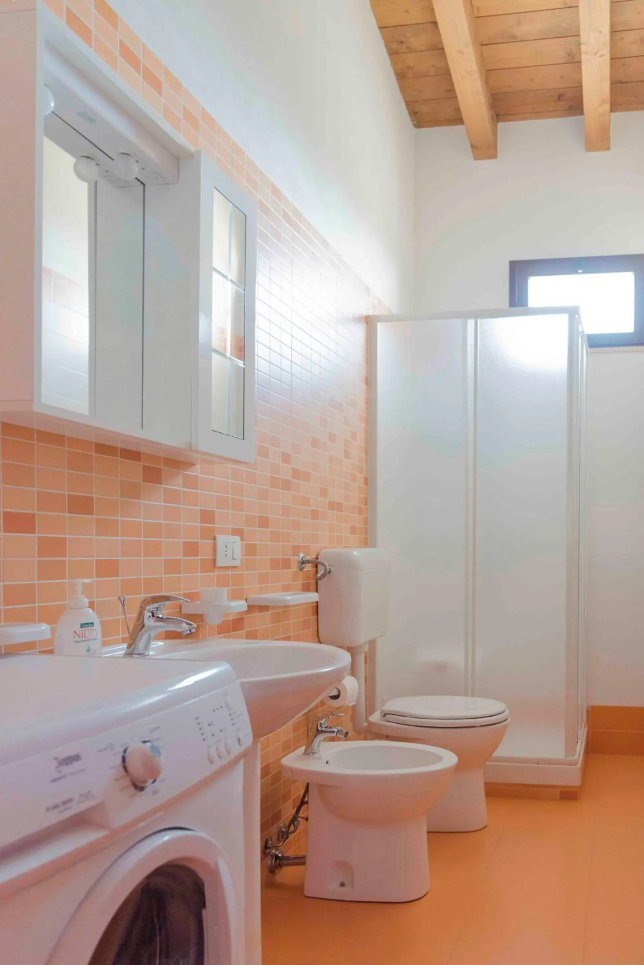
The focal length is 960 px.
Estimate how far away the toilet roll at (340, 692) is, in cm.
281.8
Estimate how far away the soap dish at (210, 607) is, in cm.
210.9
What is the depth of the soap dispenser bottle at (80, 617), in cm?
156.5
